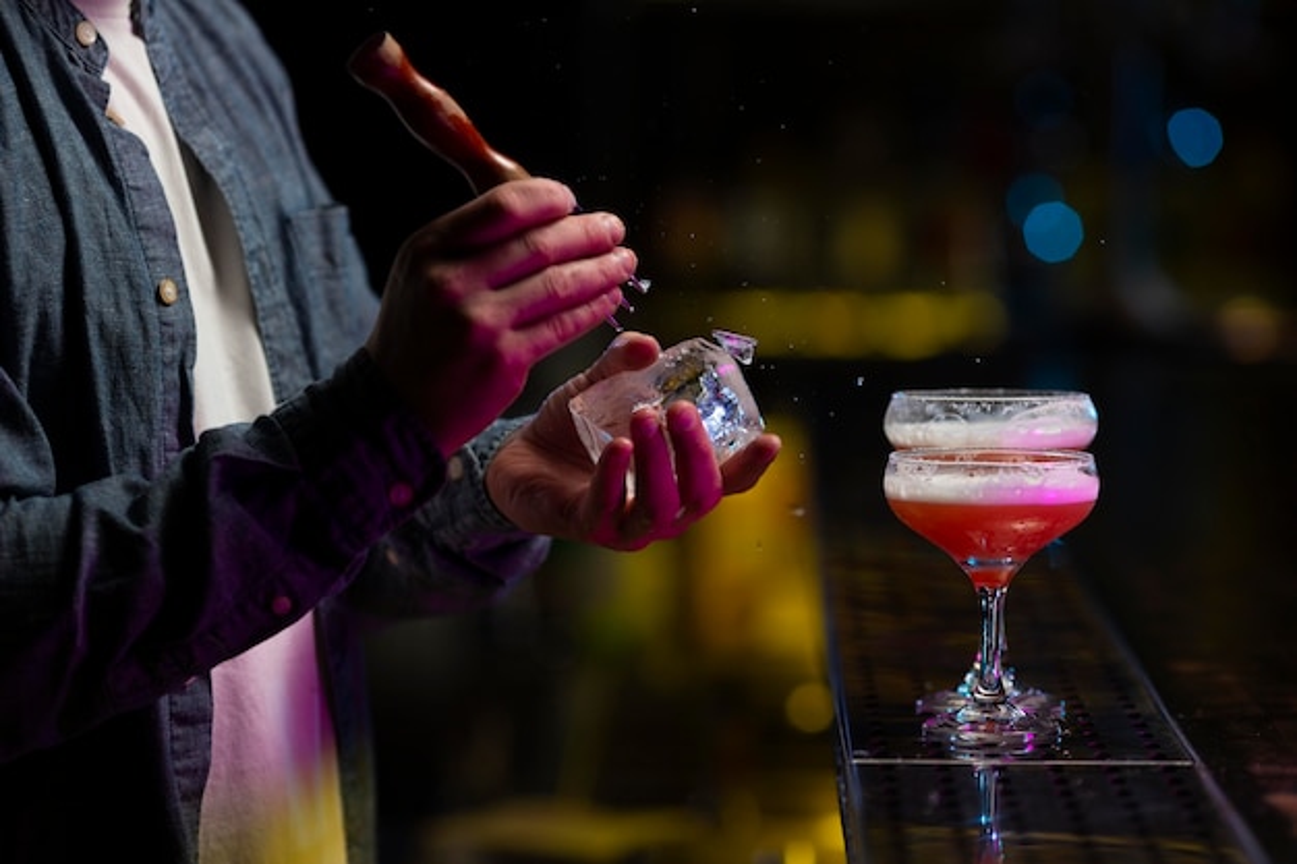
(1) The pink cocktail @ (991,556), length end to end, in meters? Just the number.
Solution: 0.13
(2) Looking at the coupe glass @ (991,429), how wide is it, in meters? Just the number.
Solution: 0.09
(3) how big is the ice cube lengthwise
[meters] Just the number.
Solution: 0.08
